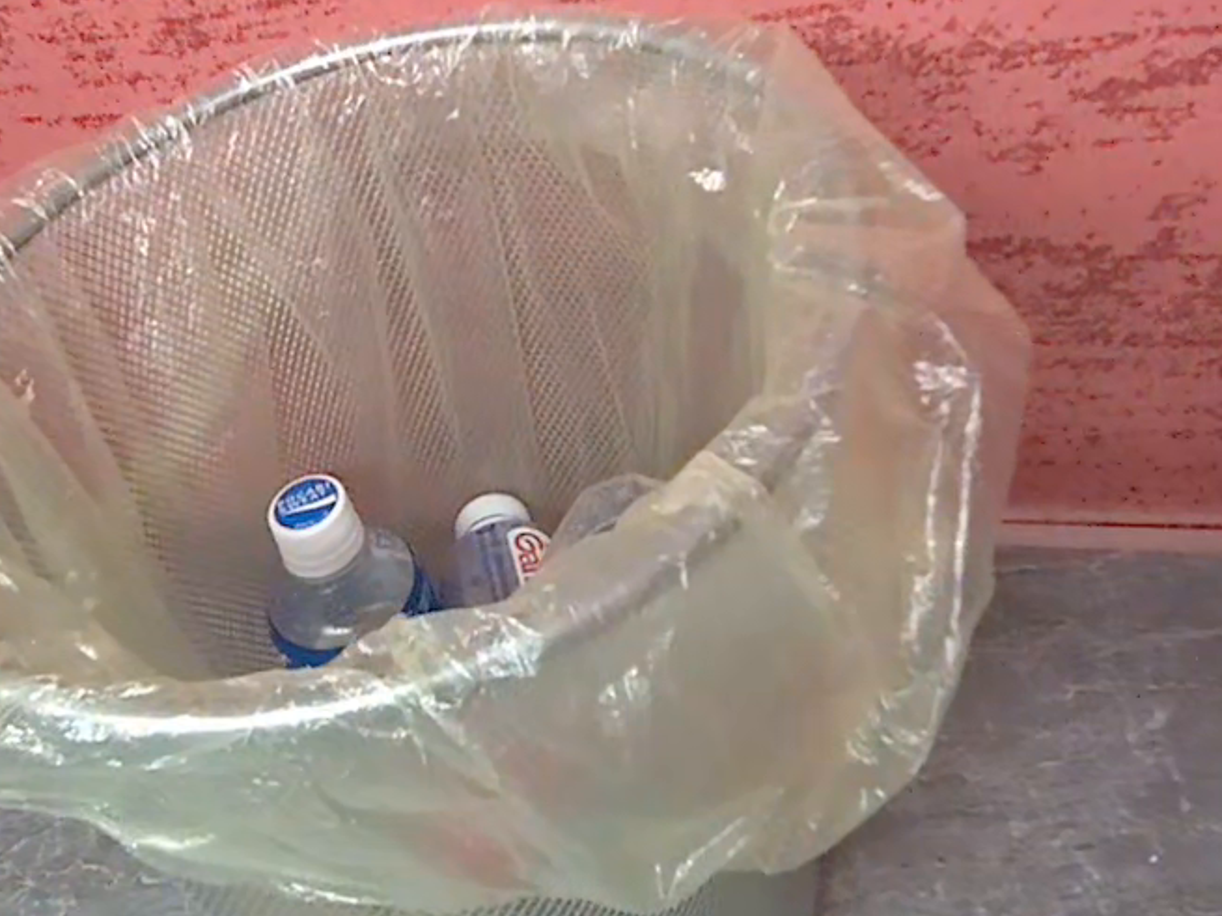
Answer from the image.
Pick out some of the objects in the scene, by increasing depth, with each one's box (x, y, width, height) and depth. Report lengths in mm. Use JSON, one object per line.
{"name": "clear plastic bottle", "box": [267, 474, 171, 194], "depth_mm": 441}
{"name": "clear plastic bottle", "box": [442, 493, 107, 115], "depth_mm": 498}

